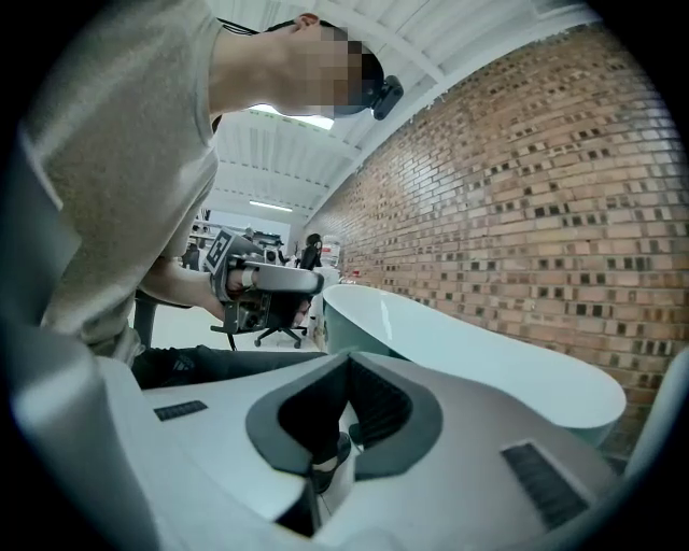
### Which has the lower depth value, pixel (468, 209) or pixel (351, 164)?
pixel (468, 209)

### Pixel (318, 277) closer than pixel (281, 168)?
yes

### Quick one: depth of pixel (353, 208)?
roughly 2.33 metres

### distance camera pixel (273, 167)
roughly 3.20 metres

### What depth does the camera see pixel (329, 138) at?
roughly 2.29 metres

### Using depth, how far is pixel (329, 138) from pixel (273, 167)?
roughly 1.69 metres

